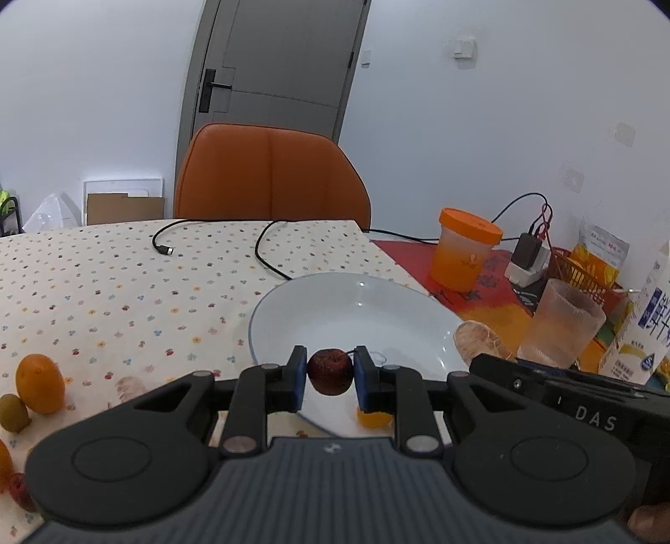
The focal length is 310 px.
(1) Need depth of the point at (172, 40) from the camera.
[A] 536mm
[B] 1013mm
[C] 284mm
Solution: [B] 1013mm
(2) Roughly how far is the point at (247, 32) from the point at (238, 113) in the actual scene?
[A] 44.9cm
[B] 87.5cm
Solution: [A] 44.9cm
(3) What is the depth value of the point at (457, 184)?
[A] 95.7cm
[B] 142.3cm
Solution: [A] 95.7cm
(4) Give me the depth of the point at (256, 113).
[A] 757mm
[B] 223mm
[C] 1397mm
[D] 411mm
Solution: [C] 1397mm
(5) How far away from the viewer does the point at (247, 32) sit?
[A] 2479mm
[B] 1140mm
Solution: [B] 1140mm
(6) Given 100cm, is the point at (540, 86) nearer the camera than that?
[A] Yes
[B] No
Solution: [A] Yes
